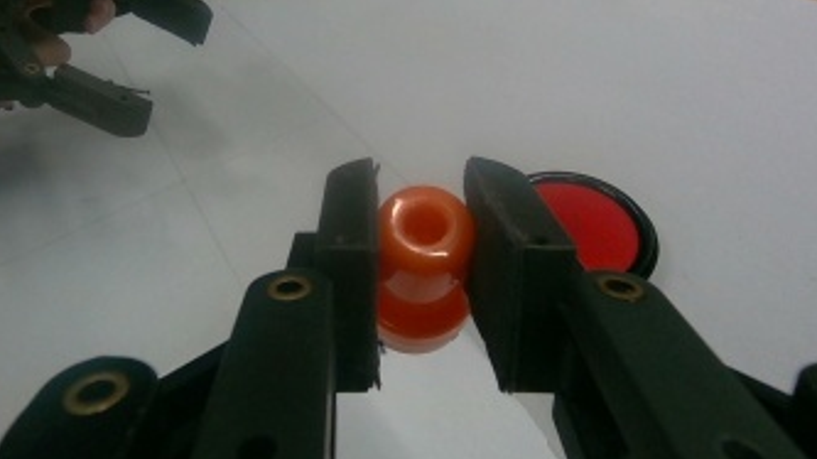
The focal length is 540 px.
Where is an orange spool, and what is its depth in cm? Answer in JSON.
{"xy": [428, 231], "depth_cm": 9.4}
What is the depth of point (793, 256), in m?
0.205
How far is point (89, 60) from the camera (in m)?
0.402
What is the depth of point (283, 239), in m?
0.246
